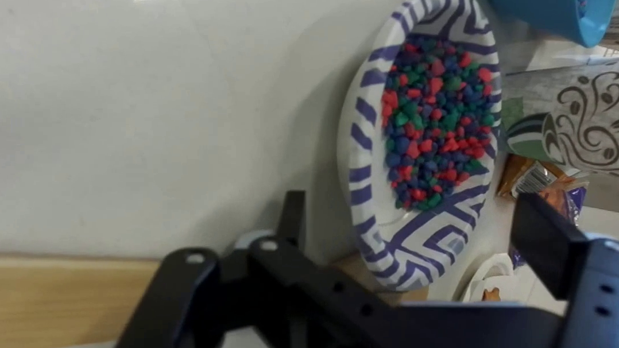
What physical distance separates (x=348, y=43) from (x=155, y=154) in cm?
10.5

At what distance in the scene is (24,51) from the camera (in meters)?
0.109

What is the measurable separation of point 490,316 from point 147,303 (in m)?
0.075

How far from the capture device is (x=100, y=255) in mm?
130

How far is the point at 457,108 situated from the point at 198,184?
0.496ft

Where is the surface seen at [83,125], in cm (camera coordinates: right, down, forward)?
(-6.3, -1.4, 12.1)

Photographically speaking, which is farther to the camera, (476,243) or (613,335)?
(476,243)

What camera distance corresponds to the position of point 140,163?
0.440ft

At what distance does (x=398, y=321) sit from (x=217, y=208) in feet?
0.311

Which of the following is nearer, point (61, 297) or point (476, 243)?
point (61, 297)

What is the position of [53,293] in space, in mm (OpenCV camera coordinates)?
(-68, 32, 116)

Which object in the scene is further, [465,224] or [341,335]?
[465,224]

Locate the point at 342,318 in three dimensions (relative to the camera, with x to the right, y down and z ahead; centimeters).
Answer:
(0.7, 2.8, 8.2)

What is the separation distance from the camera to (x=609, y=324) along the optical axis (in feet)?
0.256

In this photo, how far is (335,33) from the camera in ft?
0.616

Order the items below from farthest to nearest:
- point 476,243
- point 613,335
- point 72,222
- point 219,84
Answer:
point 476,243, point 219,84, point 72,222, point 613,335

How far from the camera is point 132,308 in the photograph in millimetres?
132

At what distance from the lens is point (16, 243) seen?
4.49 inches

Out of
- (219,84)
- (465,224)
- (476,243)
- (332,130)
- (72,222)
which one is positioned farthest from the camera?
(476,243)

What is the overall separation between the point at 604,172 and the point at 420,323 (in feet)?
0.834

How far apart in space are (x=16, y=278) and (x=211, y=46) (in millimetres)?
87

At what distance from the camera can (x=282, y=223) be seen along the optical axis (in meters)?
0.132

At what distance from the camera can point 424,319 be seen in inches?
3.44
